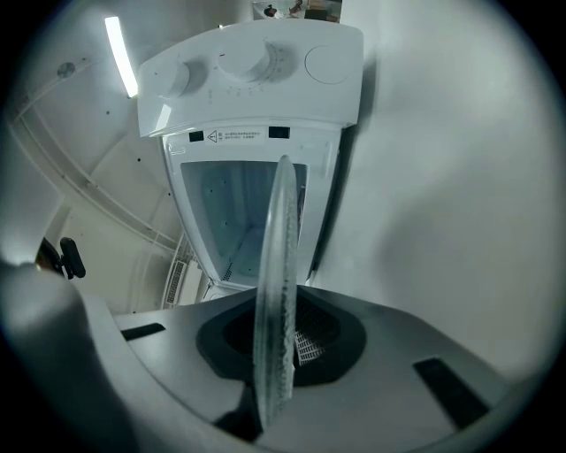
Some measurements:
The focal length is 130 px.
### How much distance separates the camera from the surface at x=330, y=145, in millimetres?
125 mm.

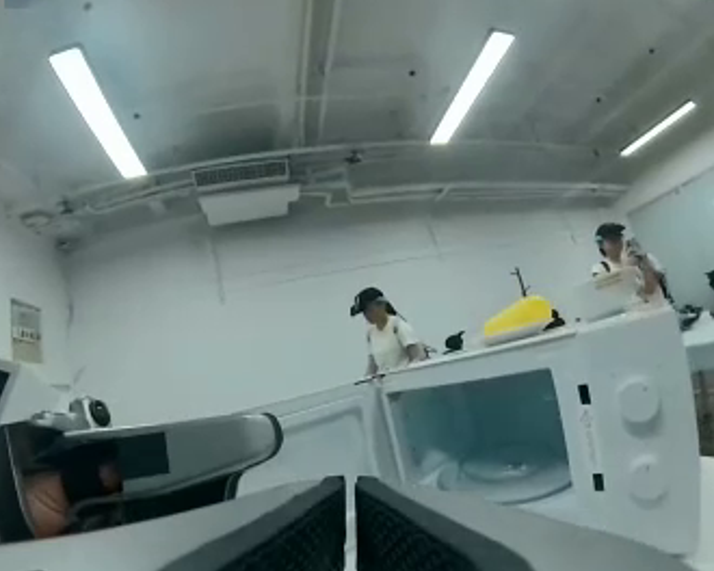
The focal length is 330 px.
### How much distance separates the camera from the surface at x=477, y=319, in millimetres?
3761 mm.

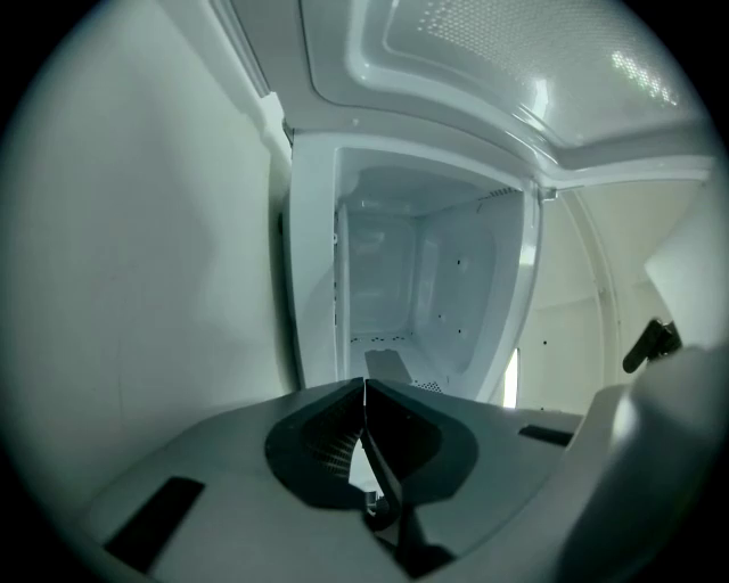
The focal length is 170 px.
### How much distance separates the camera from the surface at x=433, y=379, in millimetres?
265 mm.

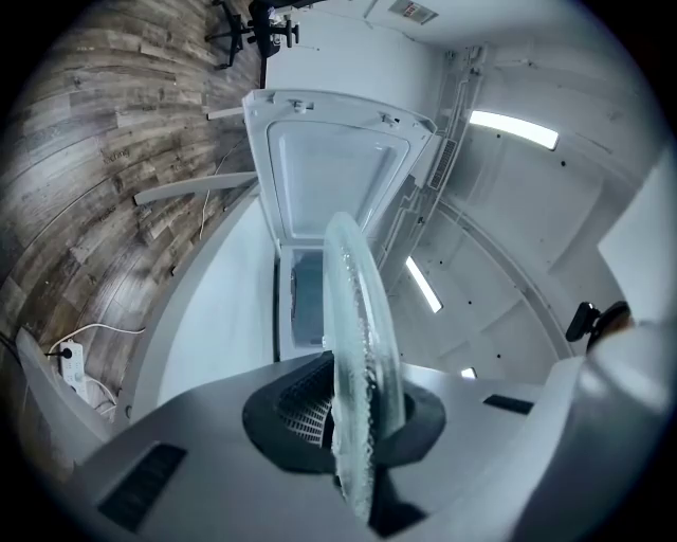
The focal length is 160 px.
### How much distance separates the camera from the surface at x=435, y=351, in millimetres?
2889 mm.

